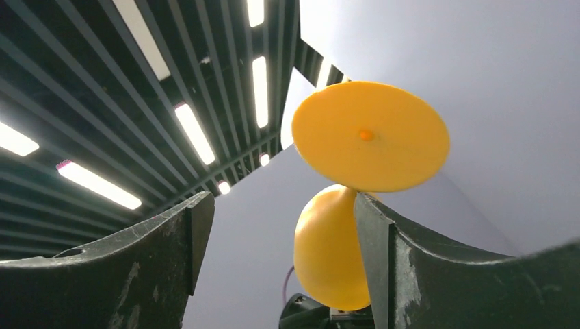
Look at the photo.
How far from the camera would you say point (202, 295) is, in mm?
~830 mm

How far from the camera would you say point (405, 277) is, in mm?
~82 mm

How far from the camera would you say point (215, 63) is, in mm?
~2154 mm

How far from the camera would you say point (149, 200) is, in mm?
~3135 mm

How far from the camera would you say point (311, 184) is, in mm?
~926 mm

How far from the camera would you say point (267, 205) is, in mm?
~910 mm

